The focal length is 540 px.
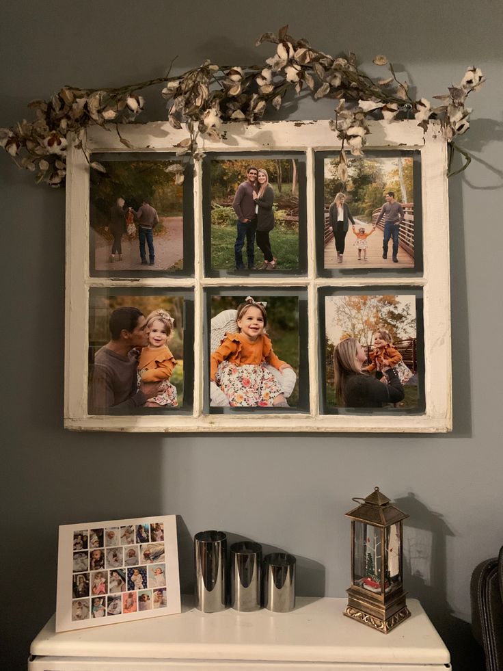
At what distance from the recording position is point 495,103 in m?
1.46

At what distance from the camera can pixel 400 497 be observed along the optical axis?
1.46 meters

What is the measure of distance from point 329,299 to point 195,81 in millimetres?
653

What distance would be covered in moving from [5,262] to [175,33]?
2.59 ft

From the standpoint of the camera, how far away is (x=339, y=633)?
4.20 feet

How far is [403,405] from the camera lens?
4.68ft

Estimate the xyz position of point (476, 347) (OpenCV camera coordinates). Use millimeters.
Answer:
(611, 33, 1451)

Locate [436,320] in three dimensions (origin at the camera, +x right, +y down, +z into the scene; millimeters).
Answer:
(490, -40, 1418)

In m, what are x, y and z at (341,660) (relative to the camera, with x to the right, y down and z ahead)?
(0.20, 0.74, 1.21)

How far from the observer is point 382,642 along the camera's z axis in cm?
124

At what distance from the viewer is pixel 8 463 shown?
4.83 ft

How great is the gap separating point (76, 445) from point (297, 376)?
0.64m

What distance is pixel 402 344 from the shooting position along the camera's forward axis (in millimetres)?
1434

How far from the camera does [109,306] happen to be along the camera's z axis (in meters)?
1.45

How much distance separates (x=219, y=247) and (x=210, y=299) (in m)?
0.14

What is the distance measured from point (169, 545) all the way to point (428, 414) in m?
0.77

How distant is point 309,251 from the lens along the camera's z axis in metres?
1.44

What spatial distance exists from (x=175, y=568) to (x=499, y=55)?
1.63 metres
